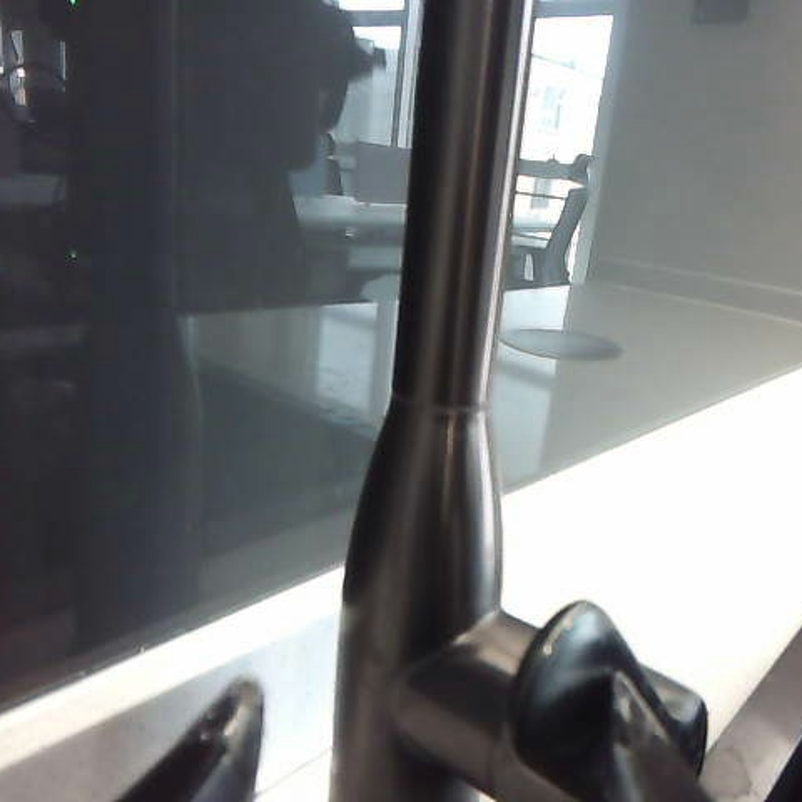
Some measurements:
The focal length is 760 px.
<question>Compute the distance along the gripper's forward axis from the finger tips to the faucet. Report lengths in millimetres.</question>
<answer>48 mm</answer>
